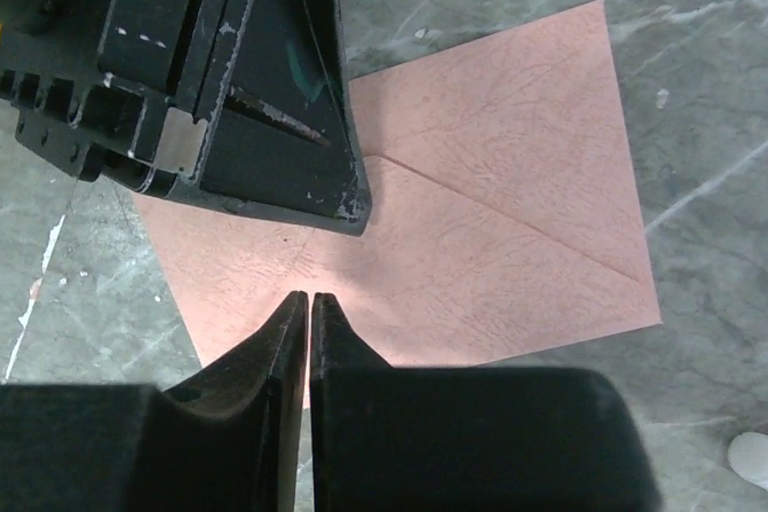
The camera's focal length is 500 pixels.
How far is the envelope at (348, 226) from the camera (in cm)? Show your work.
Actual size ≈ 16.4 cm
Edges: (164, 269), (630, 162)
Size in pixels = √((630 − 164)² + (269 − 162)²) = 478 px
Distance = focal length × actual size ÷ size in pixels = 500 × 16.4 ÷ 478 = 17.2 cm
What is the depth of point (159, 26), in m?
0.079
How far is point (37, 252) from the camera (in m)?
0.184
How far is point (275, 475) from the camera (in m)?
0.073
